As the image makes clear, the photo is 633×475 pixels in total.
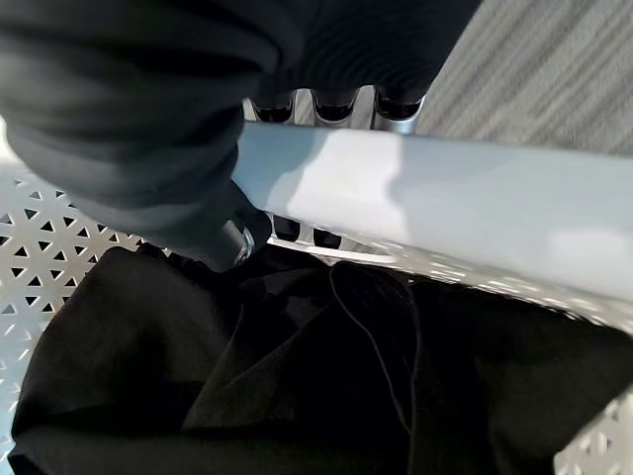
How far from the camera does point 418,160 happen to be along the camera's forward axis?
72mm

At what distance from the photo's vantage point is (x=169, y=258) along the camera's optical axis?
160 mm

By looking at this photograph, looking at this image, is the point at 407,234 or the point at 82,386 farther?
the point at 82,386

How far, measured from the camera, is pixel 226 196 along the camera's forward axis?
2.95 inches

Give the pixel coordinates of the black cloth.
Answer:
[268, 376]

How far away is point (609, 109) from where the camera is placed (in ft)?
1.561

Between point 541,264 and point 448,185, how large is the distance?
2.5cm

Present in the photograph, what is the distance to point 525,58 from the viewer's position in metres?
0.549

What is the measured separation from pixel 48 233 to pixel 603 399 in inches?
9.72

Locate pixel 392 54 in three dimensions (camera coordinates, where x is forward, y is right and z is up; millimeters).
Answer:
(66, 19, 42)

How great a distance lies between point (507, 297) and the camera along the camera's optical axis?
0.407 ft

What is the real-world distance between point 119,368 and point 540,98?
70.3 cm

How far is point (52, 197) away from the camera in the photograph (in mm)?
166

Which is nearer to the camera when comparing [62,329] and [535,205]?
[535,205]

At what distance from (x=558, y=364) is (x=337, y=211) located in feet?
0.320

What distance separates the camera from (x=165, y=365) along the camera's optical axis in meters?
0.154

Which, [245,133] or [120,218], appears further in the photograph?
[245,133]

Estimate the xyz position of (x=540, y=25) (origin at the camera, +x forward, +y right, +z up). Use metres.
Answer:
(0.535, 0.412, 0.393)
